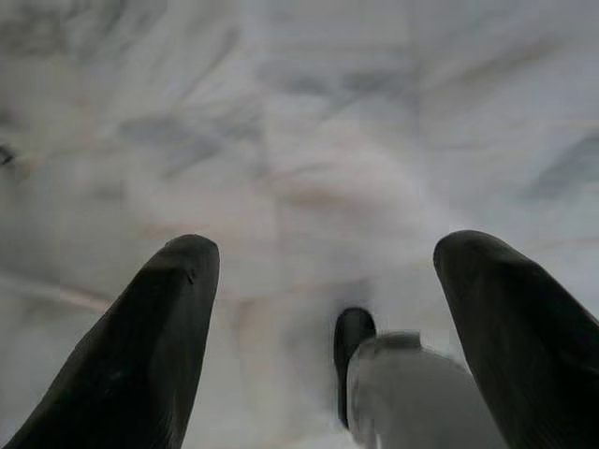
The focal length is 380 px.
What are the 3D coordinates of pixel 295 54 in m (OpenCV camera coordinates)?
(-0.023, -0.340, 0.752)

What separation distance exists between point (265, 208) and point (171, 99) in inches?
12.54

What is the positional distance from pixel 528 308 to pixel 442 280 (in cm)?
3.5

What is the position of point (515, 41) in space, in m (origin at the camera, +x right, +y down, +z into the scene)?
(0.429, -0.383, 0.786)

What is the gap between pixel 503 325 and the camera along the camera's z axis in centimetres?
7.1

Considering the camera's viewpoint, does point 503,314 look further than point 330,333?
No

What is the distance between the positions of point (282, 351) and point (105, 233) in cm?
44.3

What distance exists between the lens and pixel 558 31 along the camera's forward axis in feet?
2.594

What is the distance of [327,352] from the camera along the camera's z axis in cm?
64.4

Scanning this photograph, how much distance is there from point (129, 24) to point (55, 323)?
64.1cm

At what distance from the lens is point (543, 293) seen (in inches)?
2.64

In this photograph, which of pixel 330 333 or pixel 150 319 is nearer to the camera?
pixel 150 319

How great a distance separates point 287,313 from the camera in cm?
65.5

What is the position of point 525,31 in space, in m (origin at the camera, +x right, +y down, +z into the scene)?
(0.452, -0.406, 0.789)

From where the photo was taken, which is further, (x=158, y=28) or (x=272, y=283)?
(x=158, y=28)

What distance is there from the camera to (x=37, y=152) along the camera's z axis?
81.0cm

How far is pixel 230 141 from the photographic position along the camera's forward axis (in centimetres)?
71.8

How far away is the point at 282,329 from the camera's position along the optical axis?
654mm

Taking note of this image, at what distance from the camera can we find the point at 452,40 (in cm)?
77.5

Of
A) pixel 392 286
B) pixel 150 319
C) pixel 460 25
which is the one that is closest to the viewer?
pixel 150 319

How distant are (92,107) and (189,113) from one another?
0.226 meters

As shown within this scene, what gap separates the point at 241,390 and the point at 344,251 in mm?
297

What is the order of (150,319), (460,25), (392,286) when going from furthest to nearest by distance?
1. (460,25)
2. (392,286)
3. (150,319)
